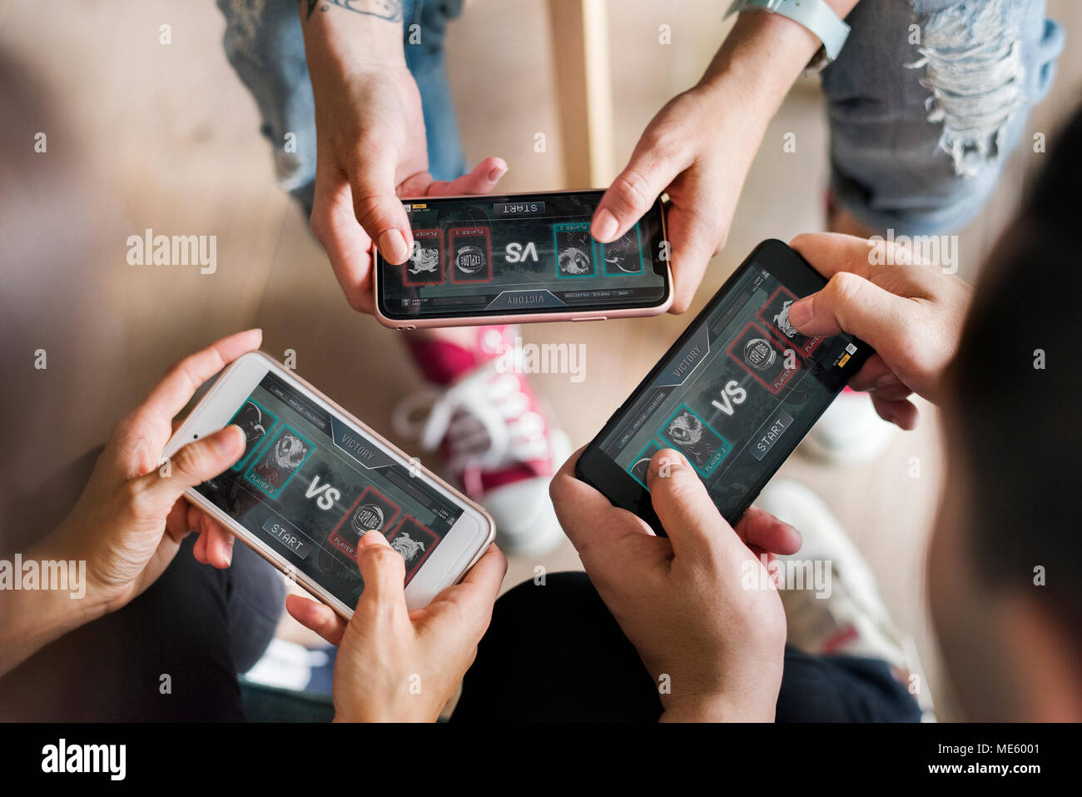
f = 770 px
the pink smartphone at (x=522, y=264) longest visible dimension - 6 in
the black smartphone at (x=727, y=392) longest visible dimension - 6 in
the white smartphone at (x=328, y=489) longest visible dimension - 6 in
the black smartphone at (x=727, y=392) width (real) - 3 in
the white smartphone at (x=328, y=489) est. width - 3 in
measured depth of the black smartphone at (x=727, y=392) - 15 in
